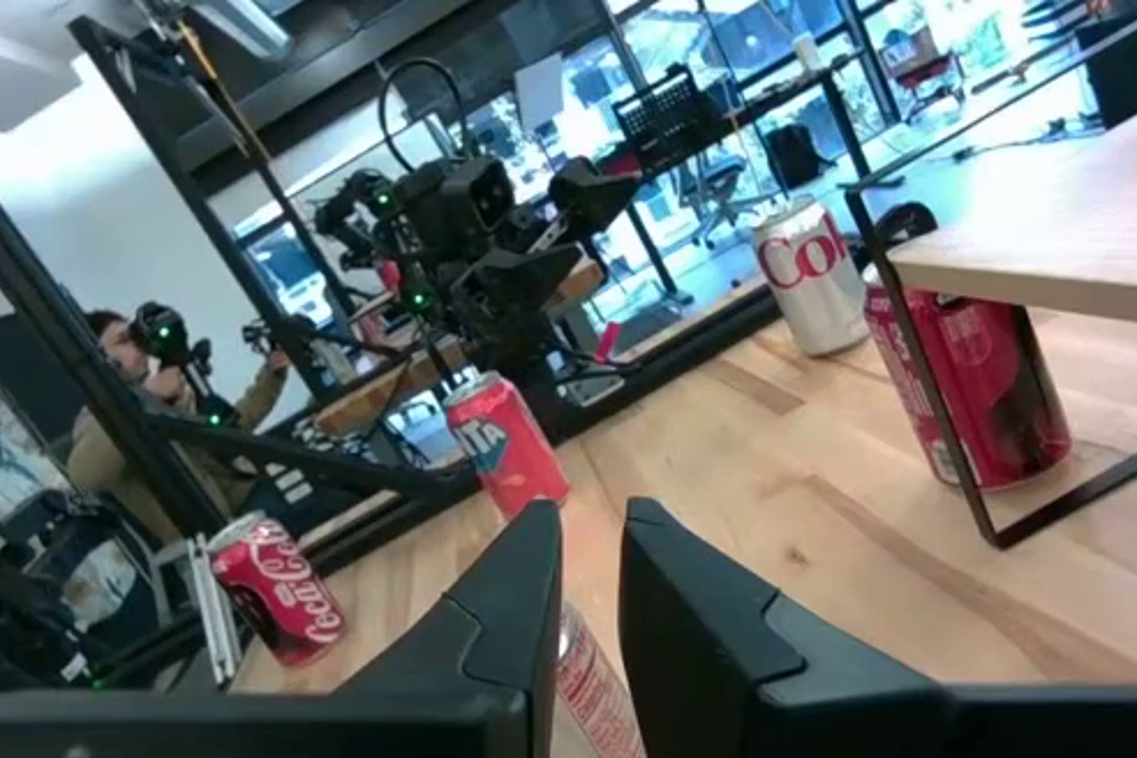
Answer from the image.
The red cola can near (976, 333) is where the red Coca-Cola can near (287, 608) has to end up. Which way does it move, left or right? right
Tell me whether the canned beverage near (800, 250) is left or right of the red Coca-Cola can near (287, 608) in the image. right
Image-space vertical direction of the red Coca-Cola can near (287, 608) relative to the red cola can near (976, 333): up or down? down
Starting from the red Coca-Cola can near (287, 608), which way in the image do you go to reach the canned beverage near (800, 250): up or down? up
Camera-relative depth: does the red cola can near (976, 333) move closer or farther to get to the red Coca-Cola can near (287, 608)? farther
The red cola can near (976, 333) is staying where it is; to get the canned beverage near (800, 250) there, must it go farther from the camera or closer to it? closer
